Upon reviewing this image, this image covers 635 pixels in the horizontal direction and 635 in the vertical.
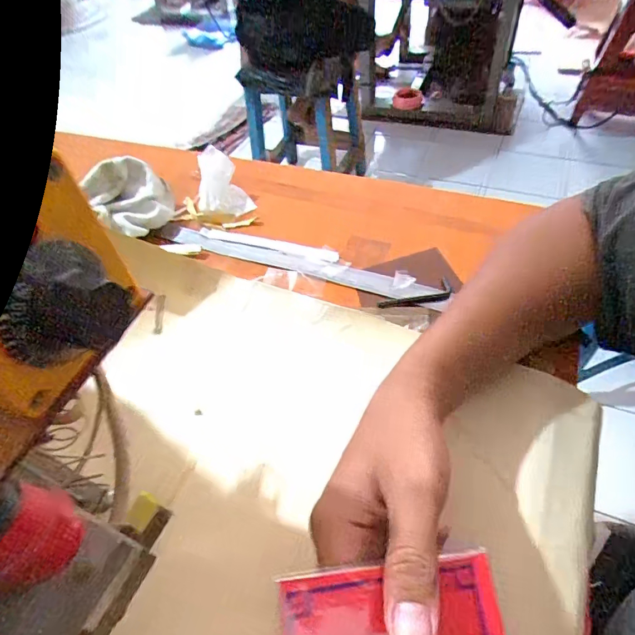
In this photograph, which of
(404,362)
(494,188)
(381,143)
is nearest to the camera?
(404,362)

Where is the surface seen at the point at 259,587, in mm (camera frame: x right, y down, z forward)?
(-37, 174, 283)

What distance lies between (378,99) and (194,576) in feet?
8.523

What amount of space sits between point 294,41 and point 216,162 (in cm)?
115.4

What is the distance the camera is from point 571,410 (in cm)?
34.9

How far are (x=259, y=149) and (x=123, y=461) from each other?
1.721 metres

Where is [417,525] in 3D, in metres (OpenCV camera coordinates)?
(0.046, 0.096, 0.202)

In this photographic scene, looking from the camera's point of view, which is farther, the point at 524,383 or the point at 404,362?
the point at 524,383

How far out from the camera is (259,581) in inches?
11.22

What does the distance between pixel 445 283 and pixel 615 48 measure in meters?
2.201

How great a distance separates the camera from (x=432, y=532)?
0.662 ft

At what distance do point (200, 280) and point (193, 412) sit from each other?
0.429 ft

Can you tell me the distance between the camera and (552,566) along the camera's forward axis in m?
0.283

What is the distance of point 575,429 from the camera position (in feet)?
1.071

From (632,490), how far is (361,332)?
1101 mm

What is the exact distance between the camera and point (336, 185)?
21.38 inches

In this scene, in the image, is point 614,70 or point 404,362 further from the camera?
point 614,70

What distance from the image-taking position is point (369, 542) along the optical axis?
8.50 inches

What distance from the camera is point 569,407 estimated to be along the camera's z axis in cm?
35.1

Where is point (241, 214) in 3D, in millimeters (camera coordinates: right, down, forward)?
(-93, -126, 540)

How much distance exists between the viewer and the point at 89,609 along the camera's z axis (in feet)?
0.659

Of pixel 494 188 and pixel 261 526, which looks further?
pixel 494 188

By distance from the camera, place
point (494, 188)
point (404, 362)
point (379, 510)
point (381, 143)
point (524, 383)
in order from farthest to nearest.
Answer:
point (381, 143) > point (494, 188) > point (524, 383) > point (404, 362) > point (379, 510)
